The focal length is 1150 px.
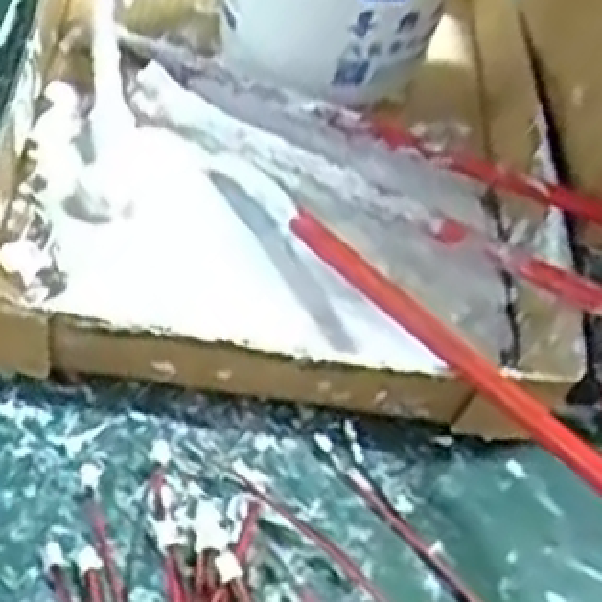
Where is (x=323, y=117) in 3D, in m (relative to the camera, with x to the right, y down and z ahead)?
(0.010, -0.085, 0.538)

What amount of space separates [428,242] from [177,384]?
13.2 centimetres

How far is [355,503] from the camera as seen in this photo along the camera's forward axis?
0.419 m

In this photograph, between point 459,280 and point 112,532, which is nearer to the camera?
point 112,532

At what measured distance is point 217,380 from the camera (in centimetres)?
43.2

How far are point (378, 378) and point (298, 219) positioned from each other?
0.300ft

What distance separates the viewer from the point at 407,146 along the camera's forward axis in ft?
1.717

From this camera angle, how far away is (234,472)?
1.361ft

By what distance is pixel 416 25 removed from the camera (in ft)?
1.822

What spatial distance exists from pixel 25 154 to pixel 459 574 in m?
0.262

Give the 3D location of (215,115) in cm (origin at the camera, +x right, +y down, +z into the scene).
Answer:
(-3.9, -8.5, 52.9)

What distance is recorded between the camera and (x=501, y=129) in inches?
22.76

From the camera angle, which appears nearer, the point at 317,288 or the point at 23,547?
the point at 23,547

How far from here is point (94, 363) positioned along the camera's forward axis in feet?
1.405

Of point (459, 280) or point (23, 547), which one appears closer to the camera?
point (23, 547)

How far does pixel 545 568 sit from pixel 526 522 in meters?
0.018

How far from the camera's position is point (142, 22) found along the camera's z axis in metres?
0.620

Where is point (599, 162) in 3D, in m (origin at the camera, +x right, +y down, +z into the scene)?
(0.137, -0.064, 0.544)

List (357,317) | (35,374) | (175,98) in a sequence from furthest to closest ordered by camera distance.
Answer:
1. (175,98)
2. (357,317)
3. (35,374)

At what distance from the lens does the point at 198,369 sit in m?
0.427

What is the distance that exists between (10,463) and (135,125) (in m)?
0.184

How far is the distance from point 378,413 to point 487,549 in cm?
6.4

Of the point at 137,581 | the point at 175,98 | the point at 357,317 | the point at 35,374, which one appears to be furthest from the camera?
the point at 175,98
